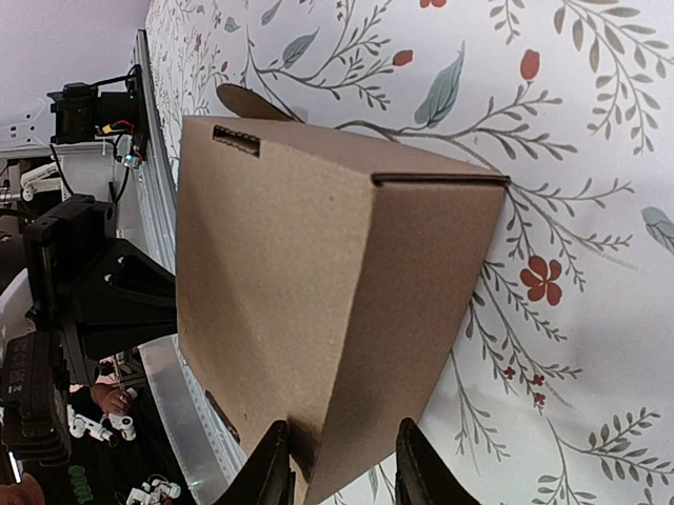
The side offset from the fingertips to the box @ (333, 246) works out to 0.2 centimeters to the left.
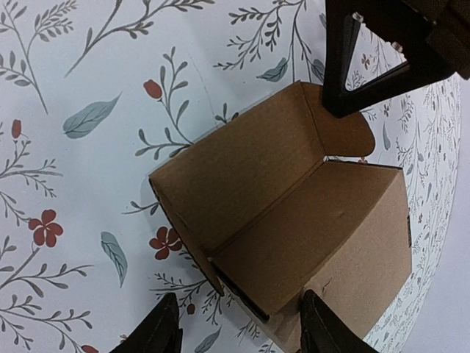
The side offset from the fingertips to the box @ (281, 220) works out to 2.5 centimeters to the right.
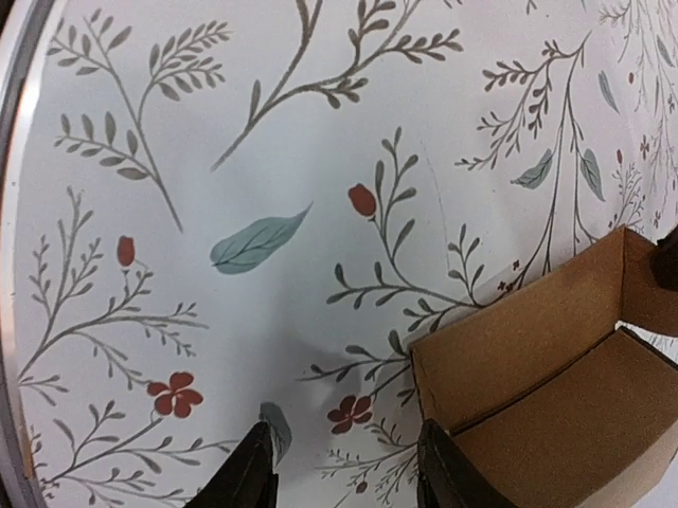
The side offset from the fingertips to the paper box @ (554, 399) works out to 9.1 centimeters to the right.
